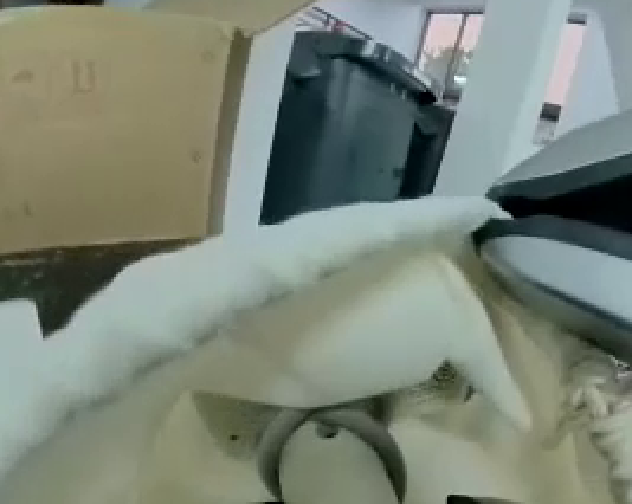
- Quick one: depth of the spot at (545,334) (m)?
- 0.089 m
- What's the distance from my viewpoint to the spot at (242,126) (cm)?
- 74.6 cm
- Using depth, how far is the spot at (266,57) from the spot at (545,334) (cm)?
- 77.5 cm
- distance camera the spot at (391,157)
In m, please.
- 1.181 m
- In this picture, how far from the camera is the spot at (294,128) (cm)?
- 98.0 cm
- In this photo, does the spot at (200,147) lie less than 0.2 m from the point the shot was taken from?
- no
